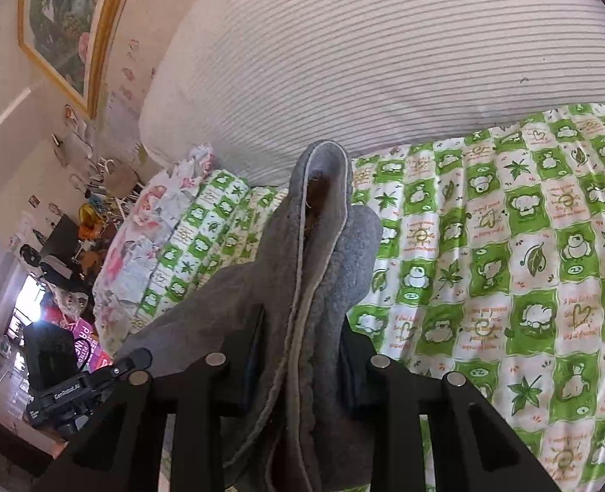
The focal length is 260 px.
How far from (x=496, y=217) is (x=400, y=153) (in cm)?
16.7

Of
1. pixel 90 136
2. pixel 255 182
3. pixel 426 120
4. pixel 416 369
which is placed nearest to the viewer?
pixel 416 369

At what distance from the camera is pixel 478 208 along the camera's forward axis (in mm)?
195

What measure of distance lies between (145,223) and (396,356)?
17.83 inches

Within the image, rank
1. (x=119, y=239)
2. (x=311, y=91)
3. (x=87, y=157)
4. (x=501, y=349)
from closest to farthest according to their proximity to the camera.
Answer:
(x=501, y=349), (x=311, y=91), (x=119, y=239), (x=87, y=157)

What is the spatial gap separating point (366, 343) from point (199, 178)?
452 mm

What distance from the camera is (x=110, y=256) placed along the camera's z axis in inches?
16.40

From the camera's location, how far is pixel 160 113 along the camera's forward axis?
537mm

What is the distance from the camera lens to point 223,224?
1.668ft

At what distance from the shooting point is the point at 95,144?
125.5 cm

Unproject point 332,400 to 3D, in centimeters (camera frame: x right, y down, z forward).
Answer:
(1.1, 5.6, 8.2)

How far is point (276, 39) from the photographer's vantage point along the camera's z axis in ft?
0.998

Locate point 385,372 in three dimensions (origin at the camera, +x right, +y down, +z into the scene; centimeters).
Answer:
(2.8, 4.2, 7.6)

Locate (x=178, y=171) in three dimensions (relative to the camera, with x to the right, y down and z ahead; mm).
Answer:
(-244, -147, 453)

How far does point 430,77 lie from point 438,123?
0.070 meters

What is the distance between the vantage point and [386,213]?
0.272 meters

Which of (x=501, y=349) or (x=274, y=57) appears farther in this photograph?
(x=274, y=57)

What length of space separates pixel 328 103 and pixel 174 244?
0.372 m

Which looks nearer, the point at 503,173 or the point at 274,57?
the point at 503,173

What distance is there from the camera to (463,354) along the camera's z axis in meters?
0.152

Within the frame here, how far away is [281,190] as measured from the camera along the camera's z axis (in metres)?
0.452

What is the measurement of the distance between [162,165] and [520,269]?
34.35 inches

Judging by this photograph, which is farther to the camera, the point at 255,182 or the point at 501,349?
the point at 255,182
